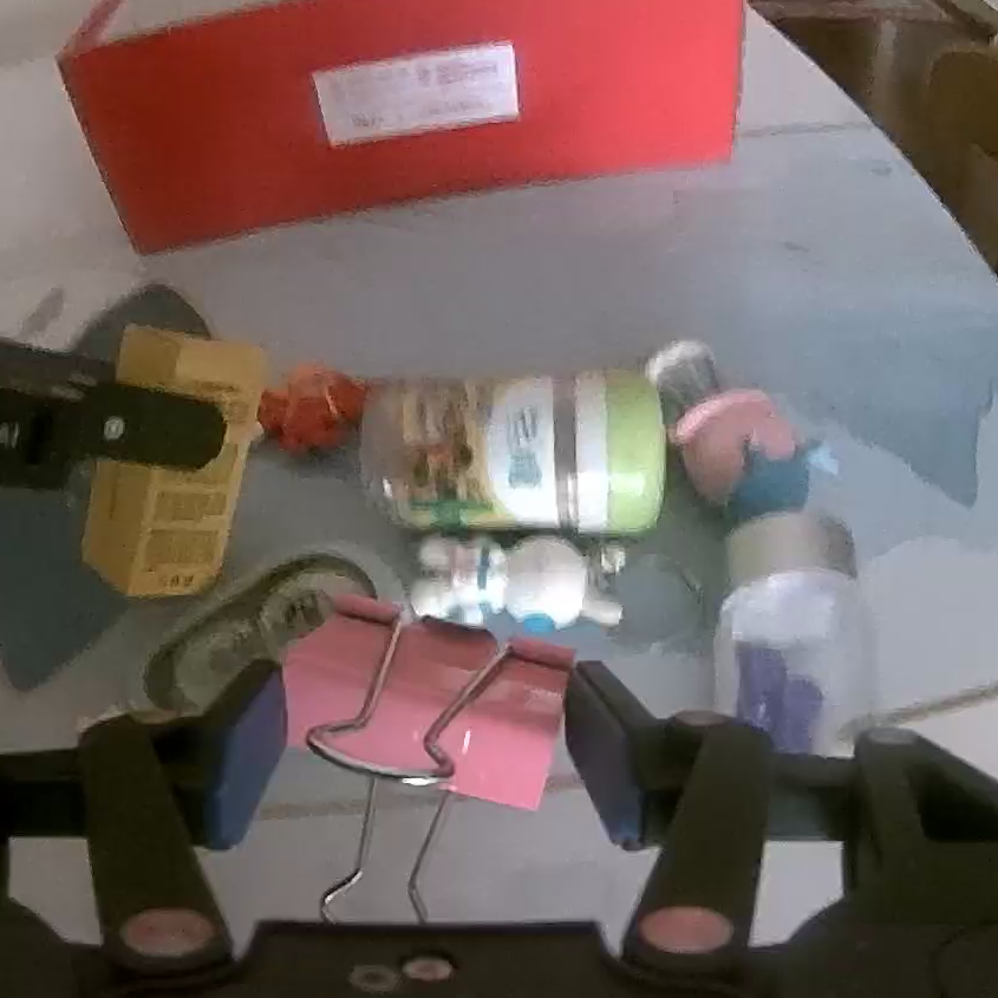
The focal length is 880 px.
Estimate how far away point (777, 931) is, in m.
0.18
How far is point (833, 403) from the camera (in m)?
0.28
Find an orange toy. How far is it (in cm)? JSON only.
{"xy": [314, 408], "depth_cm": 28.5}
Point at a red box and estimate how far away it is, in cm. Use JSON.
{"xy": [415, 106], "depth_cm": 33.5}
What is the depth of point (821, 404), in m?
0.27
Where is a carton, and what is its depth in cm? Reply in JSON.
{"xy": [174, 527], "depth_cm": 22.7}
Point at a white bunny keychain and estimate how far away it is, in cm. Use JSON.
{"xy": [521, 579], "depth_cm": 23.1}
